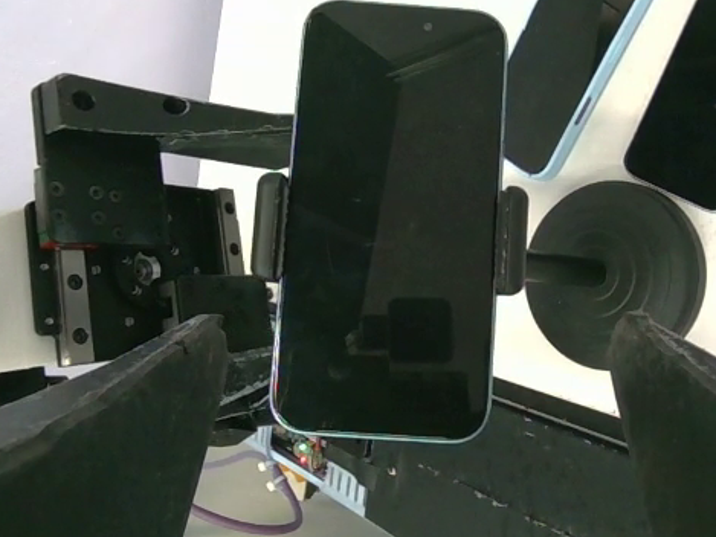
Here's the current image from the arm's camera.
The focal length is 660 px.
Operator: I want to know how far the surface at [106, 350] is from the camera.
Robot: approx. 25.7 centimeters
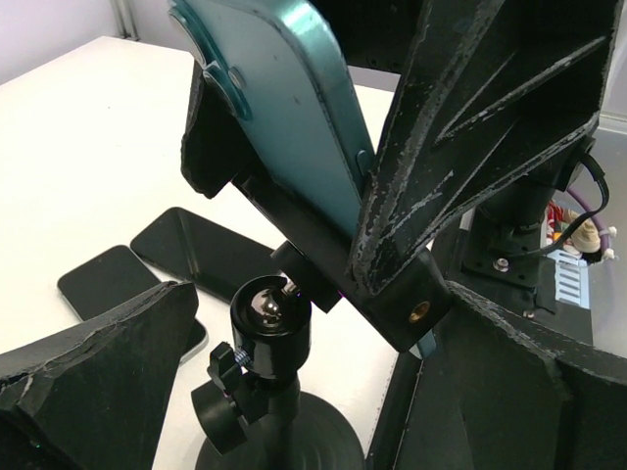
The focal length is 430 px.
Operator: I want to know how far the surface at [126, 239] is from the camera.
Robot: approx. 43.8 centimeters
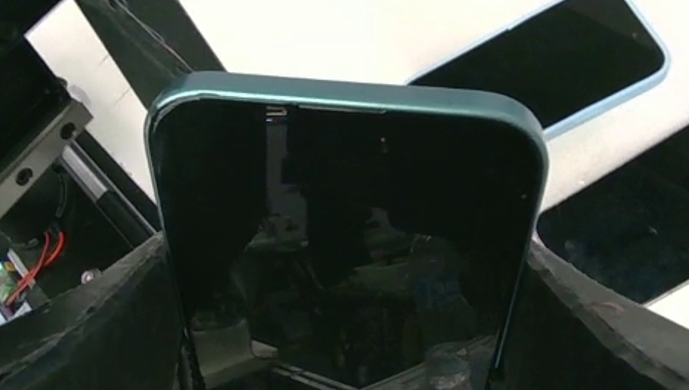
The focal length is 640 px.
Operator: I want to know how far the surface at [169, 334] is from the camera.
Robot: approx. 12.8 centimeters
